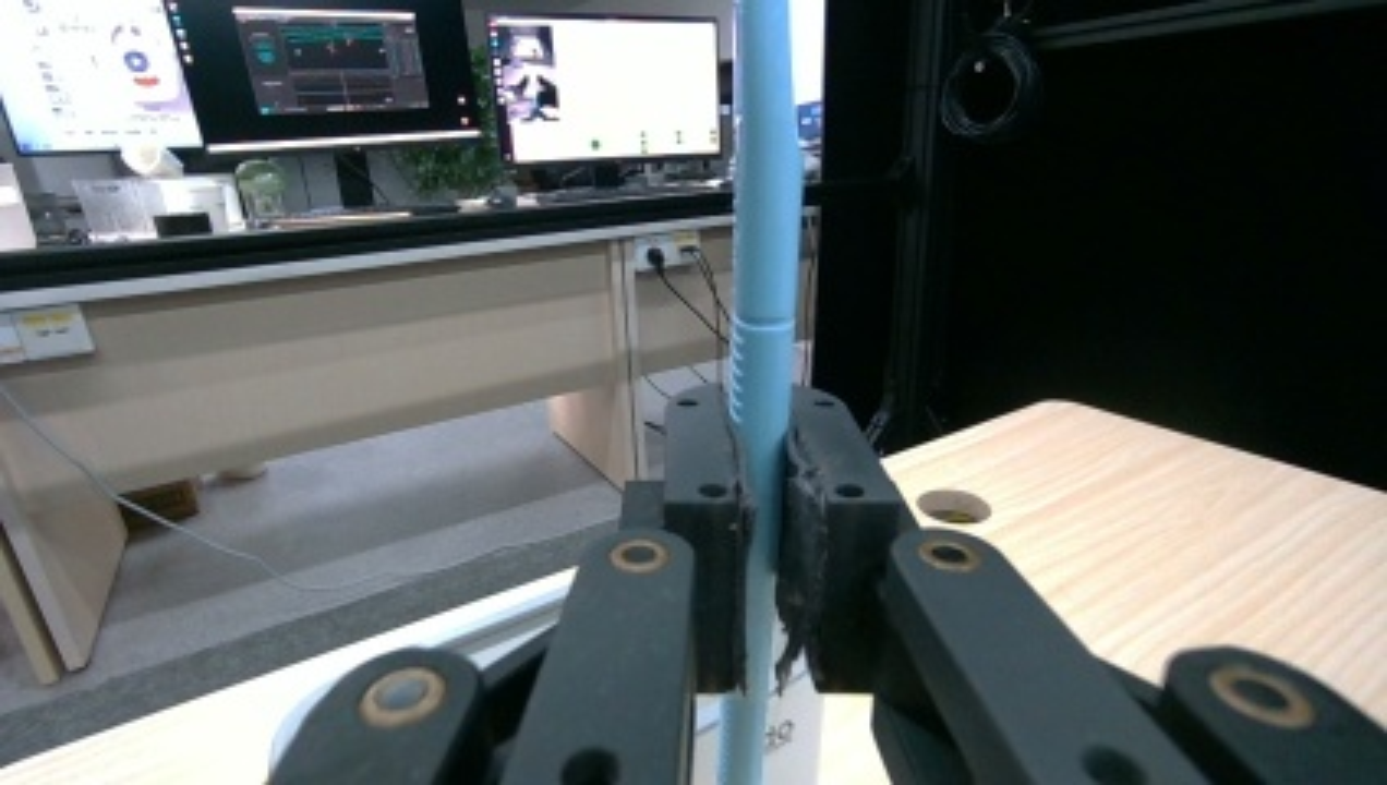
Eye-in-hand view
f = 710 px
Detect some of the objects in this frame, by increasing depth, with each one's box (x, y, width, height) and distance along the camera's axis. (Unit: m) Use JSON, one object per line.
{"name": "white power socket", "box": [0, 314, 26, 52], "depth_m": 1.097}
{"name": "white power socket", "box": [10, 304, 85, 56], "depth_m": 1.116}
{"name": "coiled black cable", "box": [942, 16, 102, 128], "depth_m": 1.230}
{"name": "glass jar", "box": [236, 160, 52, 69], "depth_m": 1.583}
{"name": "computer monitor", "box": [164, 0, 317, 157], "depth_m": 1.591}
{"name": "white power socket", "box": [628, 229, 72, 42], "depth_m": 1.643}
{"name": "computer monitor", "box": [487, 13, 236, 154], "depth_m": 1.785}
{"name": "brown cardboard box", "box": [121, 481, 79, 52], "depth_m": 1.831}
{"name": "computer monitor", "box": [0, 0, 203, 157], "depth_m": 3.038}

